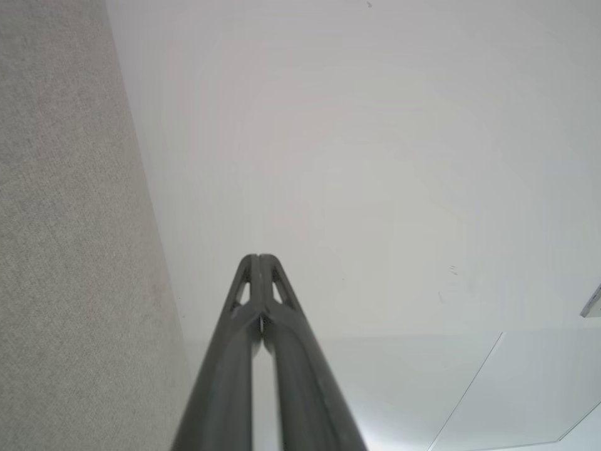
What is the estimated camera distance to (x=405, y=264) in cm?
71.5

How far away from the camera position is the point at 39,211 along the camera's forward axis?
18.1 centimetres

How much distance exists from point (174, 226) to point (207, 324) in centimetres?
32.3

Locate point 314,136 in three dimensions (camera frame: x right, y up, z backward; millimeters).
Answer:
(25, 157, -548)

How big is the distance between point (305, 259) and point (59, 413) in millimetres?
541

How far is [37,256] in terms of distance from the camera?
7.04 inches

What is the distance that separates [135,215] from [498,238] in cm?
67.5

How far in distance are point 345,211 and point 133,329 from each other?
44.2cm

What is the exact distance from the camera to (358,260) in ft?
2.311

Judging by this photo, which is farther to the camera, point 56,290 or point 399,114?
point 399,114

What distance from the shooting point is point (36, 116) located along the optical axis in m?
0.180

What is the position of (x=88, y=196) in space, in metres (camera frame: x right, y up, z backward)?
(-0.175, 0.024, -0.237)

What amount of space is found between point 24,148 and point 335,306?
2.317 ft

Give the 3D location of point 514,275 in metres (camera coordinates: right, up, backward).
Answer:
(0.464, -0.109, -0.728)

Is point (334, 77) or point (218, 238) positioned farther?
point (218, 238)

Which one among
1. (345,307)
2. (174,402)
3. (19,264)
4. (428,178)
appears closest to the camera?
(19,264)

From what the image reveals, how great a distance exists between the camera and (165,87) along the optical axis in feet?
1.601

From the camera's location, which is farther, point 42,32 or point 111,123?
point 111,123

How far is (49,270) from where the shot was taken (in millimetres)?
189

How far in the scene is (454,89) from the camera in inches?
20.11

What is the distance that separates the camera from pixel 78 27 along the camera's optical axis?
0.754 feet

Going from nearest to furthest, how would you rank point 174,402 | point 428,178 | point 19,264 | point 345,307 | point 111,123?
point 19,264, point 111,123, point 174,402, point 428,178, point 345,307

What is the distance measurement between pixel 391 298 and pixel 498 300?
0.795 feet
